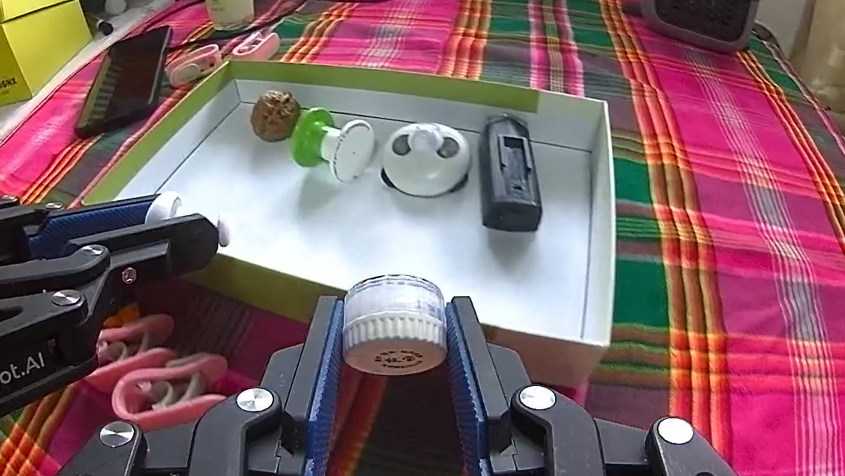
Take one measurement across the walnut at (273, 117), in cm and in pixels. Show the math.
Physical size ≈ 3.0 cm
Opposite edges: (263, 139), (285, 92)
Size in pixels = sqrt((285 - 263)^2 + (139 - 92)^2) = 52 px
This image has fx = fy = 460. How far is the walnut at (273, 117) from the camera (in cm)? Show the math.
Distance = focal length * physical size / size in pixels = 460 * 3.0 / 52 = 26.5 cm
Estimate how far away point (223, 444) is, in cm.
6.4
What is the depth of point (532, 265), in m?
0.195
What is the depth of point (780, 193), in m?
0.210
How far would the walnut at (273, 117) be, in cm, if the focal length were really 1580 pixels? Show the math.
Distance = focal length * physical size / size in pixels = 1580 * 3.0 / 52 = 91.2 cm
